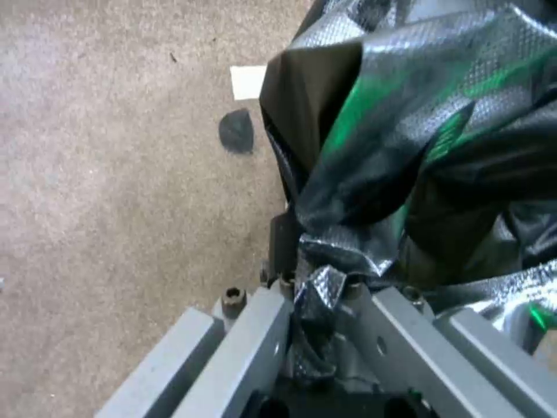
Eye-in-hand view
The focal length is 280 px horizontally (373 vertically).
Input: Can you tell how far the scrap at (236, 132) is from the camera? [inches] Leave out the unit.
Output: 16.6
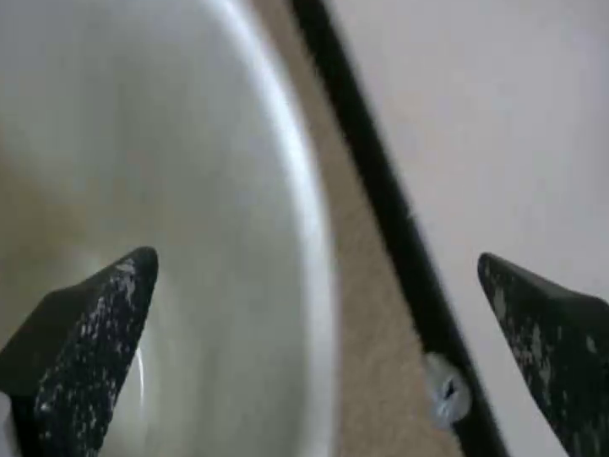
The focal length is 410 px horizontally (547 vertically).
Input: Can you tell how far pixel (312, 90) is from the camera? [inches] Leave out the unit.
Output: 19.2
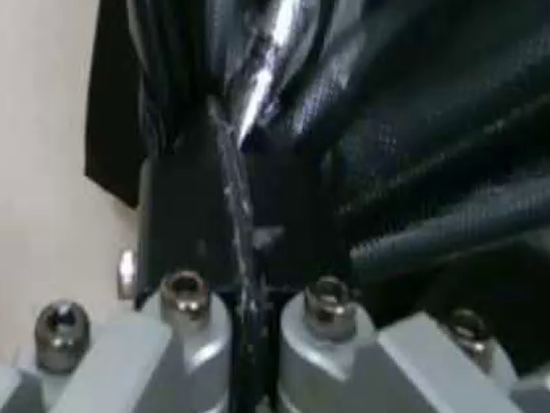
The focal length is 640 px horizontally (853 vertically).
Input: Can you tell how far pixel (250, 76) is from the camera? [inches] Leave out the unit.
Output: 5.2
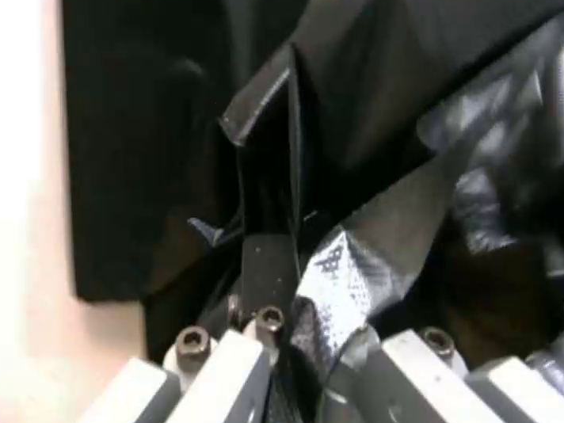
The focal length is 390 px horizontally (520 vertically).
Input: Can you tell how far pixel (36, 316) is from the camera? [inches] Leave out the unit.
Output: 14.2
